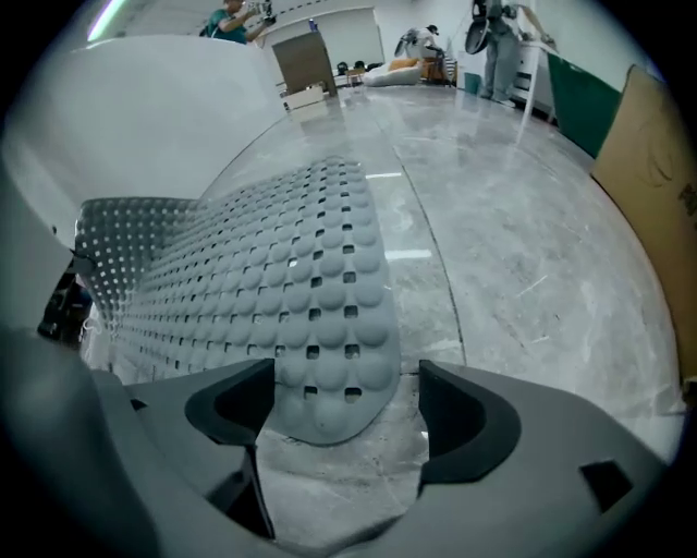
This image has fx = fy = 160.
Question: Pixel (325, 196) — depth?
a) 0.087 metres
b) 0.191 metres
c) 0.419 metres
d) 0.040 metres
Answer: b) 0.191 metres

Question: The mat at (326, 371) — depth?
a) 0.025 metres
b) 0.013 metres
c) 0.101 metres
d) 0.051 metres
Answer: c) 0.101 metres

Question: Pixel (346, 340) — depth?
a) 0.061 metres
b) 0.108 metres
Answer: b) 0.108 metres

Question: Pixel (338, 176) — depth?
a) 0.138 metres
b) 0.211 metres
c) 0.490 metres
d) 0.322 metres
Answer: b) 0.211 metres

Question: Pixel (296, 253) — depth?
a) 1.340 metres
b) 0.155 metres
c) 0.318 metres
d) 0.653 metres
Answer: b) 0.155 metres

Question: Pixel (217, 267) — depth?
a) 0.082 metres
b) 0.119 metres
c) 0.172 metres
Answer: c) 0.172 metres

